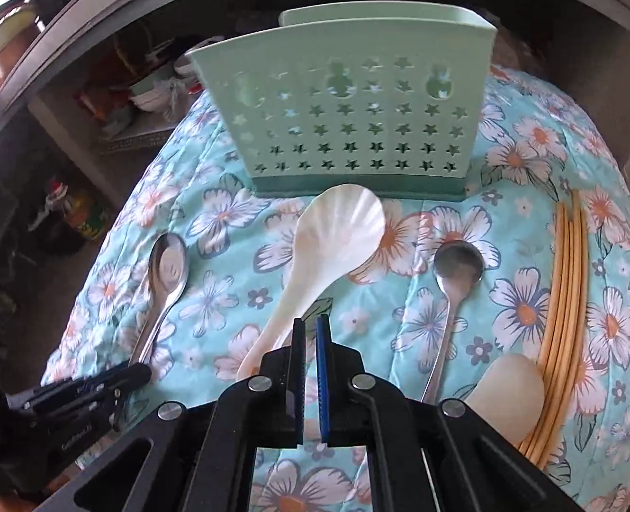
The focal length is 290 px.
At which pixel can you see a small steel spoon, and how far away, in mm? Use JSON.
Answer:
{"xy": [458, 260], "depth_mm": 185}

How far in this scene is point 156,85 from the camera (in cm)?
56.4

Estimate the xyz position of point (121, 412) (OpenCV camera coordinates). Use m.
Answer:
(-0.154, 0.126, 0.171)

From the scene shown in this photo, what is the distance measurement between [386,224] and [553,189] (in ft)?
0.55

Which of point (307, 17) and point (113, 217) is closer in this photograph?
point (307, 17)

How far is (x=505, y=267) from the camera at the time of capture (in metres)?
0.17

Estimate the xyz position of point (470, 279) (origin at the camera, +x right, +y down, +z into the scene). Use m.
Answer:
(0.105, 0.016, 0.177)

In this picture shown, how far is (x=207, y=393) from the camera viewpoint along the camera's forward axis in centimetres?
17.6

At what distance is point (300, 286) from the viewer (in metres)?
0.20

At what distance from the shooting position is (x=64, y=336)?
0.22 meters

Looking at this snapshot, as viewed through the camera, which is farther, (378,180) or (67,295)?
(67,295)

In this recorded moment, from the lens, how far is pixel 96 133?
721mm

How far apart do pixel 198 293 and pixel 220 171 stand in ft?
0.41

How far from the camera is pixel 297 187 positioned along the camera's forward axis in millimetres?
240

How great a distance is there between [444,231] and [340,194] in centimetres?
8.5

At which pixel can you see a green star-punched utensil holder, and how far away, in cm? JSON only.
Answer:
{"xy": [358, 122], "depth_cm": 17.8}

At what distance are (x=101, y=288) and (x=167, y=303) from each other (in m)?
0.10

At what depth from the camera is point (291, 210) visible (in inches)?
9.12

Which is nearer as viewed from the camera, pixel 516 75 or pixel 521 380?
pixel 521 380

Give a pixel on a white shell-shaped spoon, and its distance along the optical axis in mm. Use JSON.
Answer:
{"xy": [335, 237], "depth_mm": 215}

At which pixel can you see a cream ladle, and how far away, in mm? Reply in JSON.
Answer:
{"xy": [505, 397], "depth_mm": 121}
